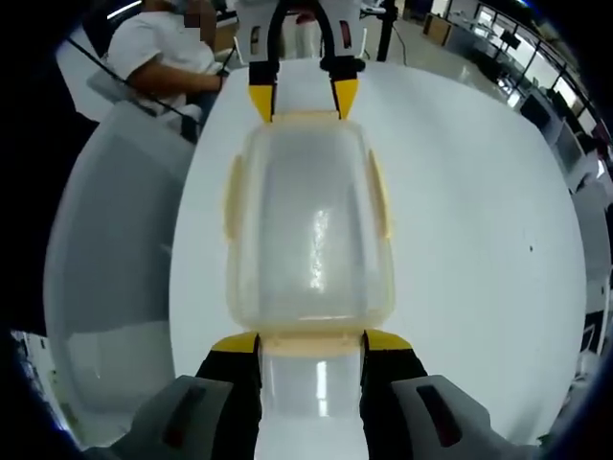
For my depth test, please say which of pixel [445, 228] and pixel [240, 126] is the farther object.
pixel [240, 126]
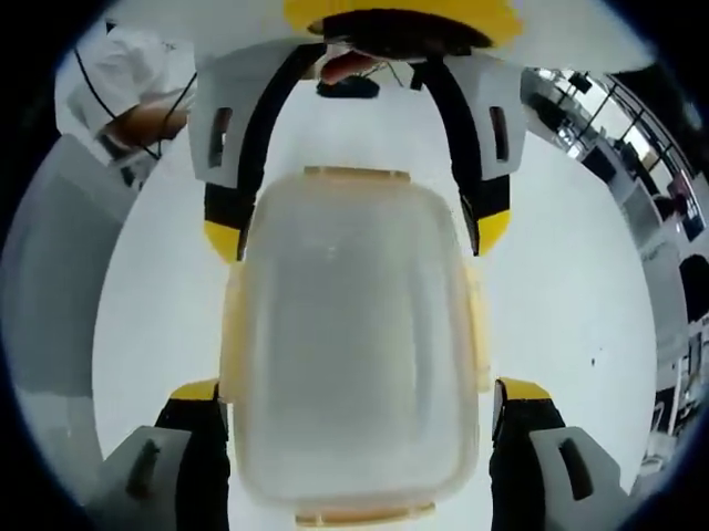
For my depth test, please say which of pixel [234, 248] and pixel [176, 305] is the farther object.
pixel [176, 305]
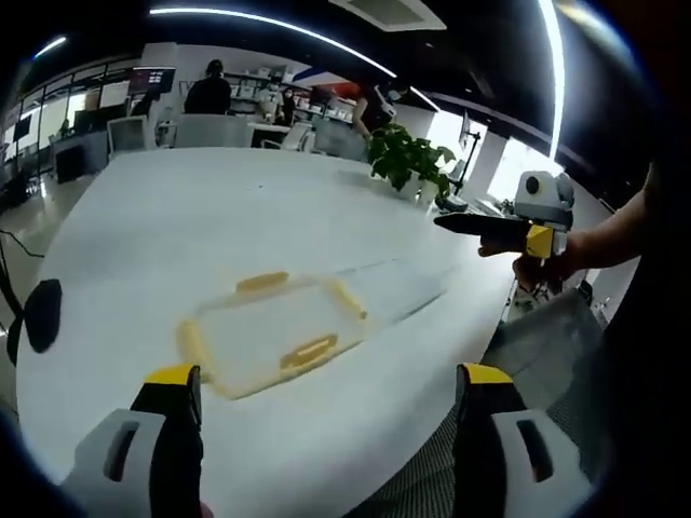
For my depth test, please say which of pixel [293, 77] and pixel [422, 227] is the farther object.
pixel [293, 77]
